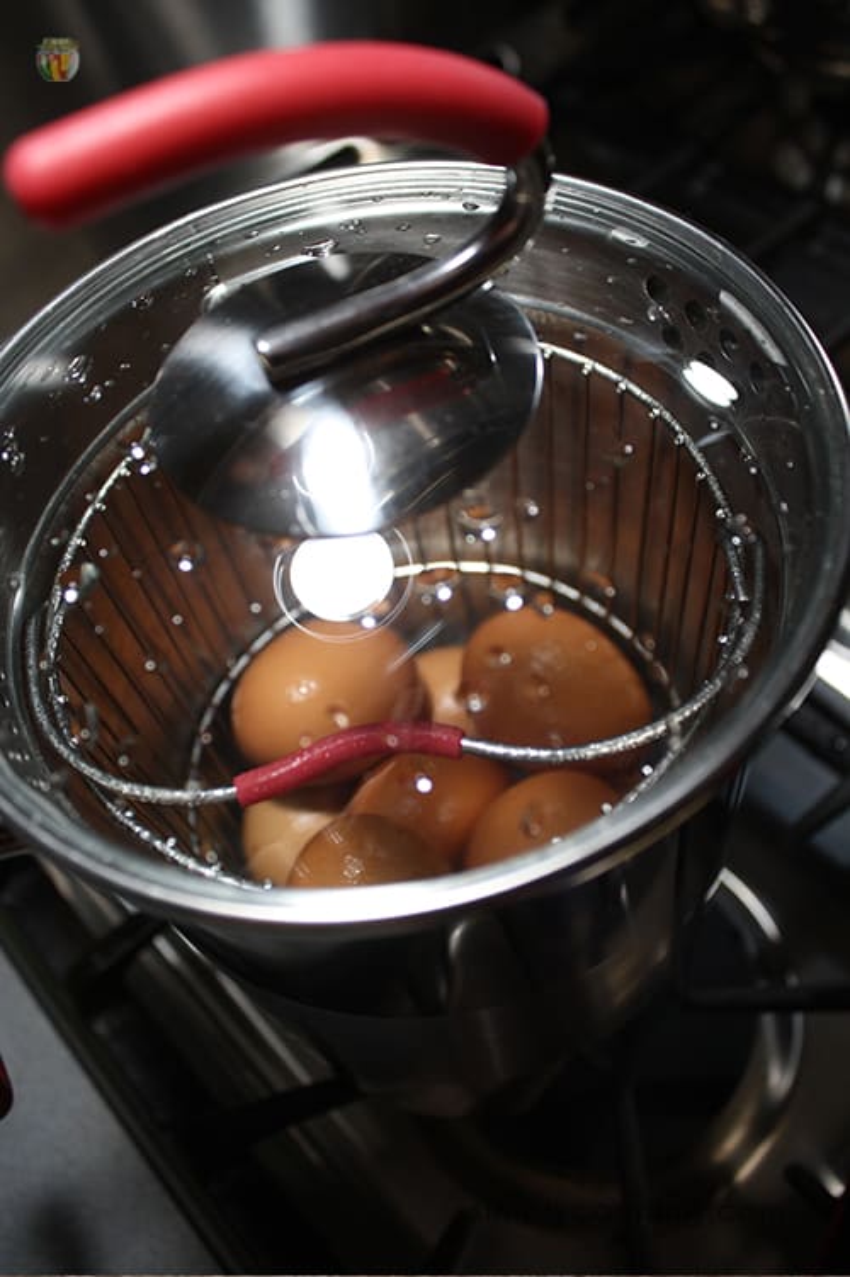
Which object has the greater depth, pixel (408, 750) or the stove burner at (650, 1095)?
stove burner at (650, 1095)

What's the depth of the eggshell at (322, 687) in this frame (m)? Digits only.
0.463

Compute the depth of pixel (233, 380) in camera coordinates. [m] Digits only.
0.399

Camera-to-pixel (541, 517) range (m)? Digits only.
0.502

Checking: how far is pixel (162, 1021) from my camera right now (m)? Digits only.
0.513

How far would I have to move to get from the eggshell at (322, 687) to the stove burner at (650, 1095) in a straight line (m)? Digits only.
0.166

